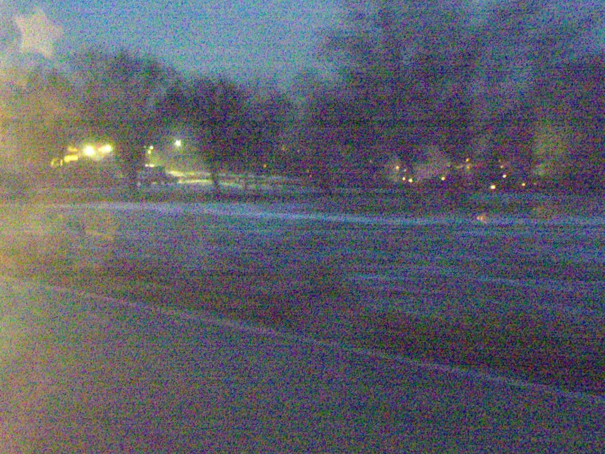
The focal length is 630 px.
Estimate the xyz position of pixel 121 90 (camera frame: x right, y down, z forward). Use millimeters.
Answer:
(-9644, -6996, 31918)

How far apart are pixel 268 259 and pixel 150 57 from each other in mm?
31158

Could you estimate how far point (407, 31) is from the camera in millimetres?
21661

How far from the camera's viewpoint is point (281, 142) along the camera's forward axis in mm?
31575

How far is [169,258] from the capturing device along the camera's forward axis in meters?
10.0

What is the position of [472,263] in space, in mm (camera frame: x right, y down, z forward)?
(2288, 461, 9042)

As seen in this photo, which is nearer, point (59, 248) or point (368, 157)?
point (59, 248)

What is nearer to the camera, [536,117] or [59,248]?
[59,248]

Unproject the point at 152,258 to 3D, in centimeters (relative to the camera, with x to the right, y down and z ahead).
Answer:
(-245, 50, 1003)

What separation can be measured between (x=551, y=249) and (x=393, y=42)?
36.3 ft

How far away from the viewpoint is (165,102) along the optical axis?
1265 inches

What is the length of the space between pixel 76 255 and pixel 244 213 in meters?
11.7

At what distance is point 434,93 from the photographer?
73.4 ft

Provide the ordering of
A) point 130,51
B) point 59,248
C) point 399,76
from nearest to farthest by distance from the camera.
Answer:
point 59,248
point 399,76
point 130,51

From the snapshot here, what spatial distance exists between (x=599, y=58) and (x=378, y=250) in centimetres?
1408

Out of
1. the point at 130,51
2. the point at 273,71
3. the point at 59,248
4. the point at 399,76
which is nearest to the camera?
the point at 59,248

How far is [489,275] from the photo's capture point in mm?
8352

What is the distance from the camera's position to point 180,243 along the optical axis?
11.8 metres

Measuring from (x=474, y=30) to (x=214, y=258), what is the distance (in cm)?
1802

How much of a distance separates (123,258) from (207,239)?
8.48 ft

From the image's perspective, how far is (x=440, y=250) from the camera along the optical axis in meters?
10.8

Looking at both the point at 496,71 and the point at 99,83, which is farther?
the point at 99,83

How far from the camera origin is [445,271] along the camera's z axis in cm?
849
